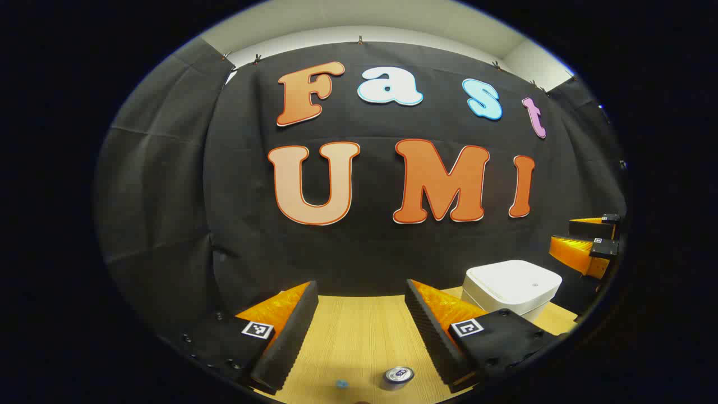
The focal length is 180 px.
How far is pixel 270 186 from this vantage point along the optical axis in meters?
0.581

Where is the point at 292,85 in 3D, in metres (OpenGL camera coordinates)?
(-0.278, 0.572, -0.553)

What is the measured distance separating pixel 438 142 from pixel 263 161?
62.8 cm

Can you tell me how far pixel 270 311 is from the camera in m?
0.086

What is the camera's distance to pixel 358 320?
1.594 feet

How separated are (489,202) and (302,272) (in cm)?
75.8

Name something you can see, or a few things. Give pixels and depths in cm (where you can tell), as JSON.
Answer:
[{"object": "pop can", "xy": [398, 376]}, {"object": "light wooden table", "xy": [354, 337], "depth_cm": 39.1}]

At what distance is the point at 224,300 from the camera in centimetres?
43.7

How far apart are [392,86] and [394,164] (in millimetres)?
364

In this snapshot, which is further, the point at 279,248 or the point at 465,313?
the point at 279,248

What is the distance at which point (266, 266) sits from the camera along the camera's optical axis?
1.941 ft

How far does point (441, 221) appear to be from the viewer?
593 mm

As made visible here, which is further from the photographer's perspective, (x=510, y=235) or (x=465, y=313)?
(x=510, y=235)

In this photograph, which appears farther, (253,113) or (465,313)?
(253,113)

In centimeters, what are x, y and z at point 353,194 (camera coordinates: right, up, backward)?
(-1.9, 4.1, -57.5)

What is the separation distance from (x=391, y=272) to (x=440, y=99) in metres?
0.788

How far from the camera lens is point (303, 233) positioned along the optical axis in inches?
23.51

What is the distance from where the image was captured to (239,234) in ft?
1.758
